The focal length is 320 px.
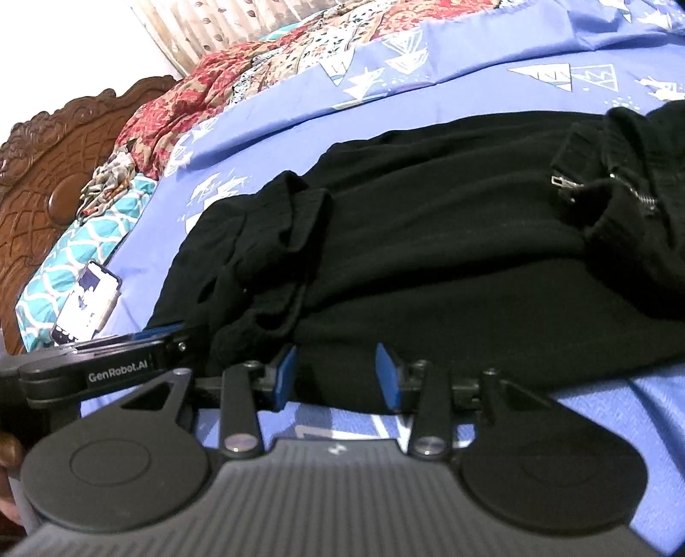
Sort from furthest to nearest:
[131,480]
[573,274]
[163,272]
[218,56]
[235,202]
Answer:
[218,56] → [163,272] → [235,202] → [573,274] → [131,480]

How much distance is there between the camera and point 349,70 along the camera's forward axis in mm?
493

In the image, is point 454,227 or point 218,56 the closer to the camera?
point 454,227

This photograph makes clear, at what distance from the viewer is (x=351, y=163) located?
0.928 feet

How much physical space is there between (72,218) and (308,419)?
118.9 cm

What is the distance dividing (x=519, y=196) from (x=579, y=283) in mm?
66

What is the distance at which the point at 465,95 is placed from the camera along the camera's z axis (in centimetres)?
31.3

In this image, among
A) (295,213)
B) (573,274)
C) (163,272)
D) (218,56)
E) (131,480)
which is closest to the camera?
(131,480)

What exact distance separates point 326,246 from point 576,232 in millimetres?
159

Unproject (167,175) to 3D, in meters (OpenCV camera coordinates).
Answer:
(-0.459, -0.273, 0.770)

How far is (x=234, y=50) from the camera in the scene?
39.10 inches

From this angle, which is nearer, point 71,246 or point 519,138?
point 519,138

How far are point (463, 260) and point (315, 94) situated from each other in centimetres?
49.6

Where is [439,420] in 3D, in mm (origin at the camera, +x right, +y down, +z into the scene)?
(23, 32, 64)

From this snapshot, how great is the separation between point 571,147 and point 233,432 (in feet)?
0.690

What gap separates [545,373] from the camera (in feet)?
0.342

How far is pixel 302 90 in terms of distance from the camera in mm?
538

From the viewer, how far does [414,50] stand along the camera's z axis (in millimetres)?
415

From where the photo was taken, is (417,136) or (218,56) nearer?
(417,136)

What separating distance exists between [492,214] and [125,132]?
1297 millimetres

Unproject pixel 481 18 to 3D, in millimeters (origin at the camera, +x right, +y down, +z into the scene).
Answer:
(235, -408, 346)

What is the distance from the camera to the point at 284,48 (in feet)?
2.323

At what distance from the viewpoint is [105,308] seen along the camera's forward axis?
1.462ft
